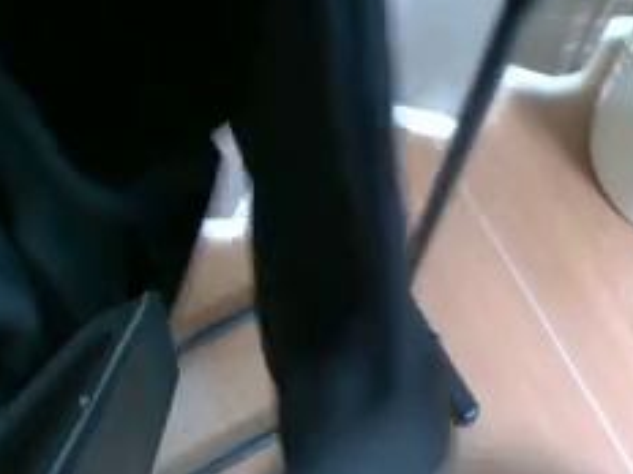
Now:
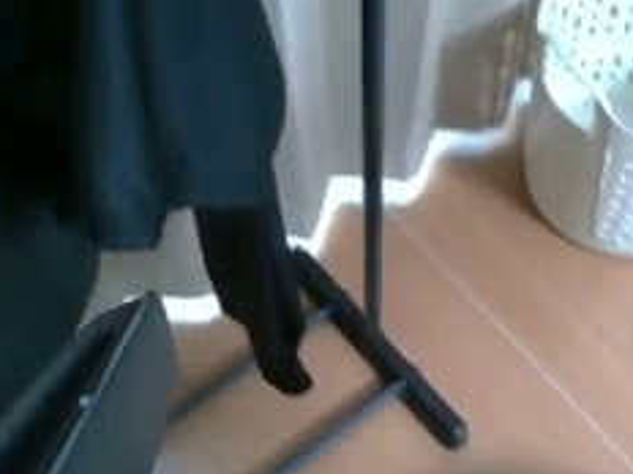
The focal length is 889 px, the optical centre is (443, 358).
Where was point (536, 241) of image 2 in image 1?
[584, 205]
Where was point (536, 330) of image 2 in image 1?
[566, 310]
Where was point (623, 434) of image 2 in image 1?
[631, 437]
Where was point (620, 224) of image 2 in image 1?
out of view
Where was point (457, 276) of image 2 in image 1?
[496, 234]
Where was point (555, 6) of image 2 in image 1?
out of view
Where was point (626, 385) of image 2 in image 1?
out of view
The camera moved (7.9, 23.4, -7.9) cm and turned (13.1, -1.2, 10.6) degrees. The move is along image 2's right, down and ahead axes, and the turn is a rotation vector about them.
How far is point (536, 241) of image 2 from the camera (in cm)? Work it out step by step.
Match in image 1: (584, 205)
Lens distortion: small
Corrected for the turn = (584, 205) rotated by (-13.1, 1.2, -10.6) degrees = (589, 384)
Parallax in y = 384 - 241 = 143 px
Pixels from centre = 384 - 358 = 26 px
Depth = (focal length × move down - pixels from centre × move ahead) / parallax = (889 × 23.4 - 26 × (-7.9)) / 143 = (20802.6 - (-205.4)) / 143 = 21008 / 143 = 146.9 cm
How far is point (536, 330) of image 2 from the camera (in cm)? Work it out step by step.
Match in image 1: (566, 310)
Lens distortion: small
Corrected for the turn = (566, 310) rotated by (-13.1, 1.2, -10.6) degrees = (594, 490)
Parallax in y = 490 - 330 = 160 px
Pixels from centre = 490 - 358 = 132 px
Depth = (focal length × move down - pixels from centre × move ahead) / parallax = (889 × 23.4 - 132 × (-7.9)) / 160 = (20802.6 - (-1042.8)) / 160 = 21845.4 / 160 = 136.5 cm
